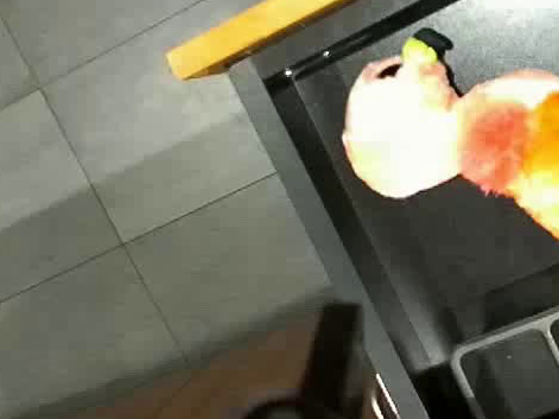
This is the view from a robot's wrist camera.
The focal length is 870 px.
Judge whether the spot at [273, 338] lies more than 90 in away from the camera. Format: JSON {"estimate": false}
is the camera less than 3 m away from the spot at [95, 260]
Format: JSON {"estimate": true}
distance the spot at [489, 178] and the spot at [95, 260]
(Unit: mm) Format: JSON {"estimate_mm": 1245}
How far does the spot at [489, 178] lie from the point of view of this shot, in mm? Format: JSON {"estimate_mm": 501}
